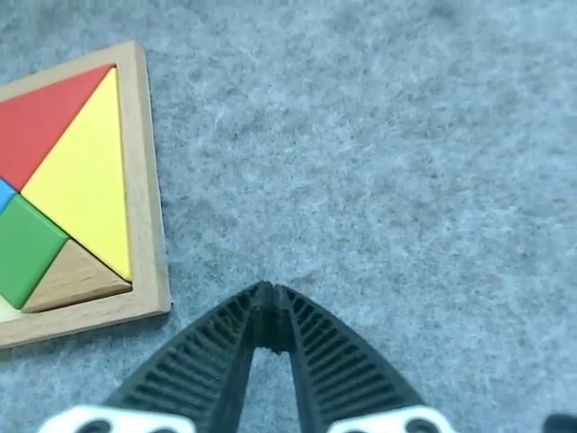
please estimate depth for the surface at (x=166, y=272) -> roughly 15.8 cm
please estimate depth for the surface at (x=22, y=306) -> roughly 16.0 cm
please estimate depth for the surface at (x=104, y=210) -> roughly 16.1 cm
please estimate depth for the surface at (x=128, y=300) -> roughly 15.1 cm
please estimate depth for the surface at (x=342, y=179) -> roughly 15.2 cm
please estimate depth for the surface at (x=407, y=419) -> roughly 7.7 cm
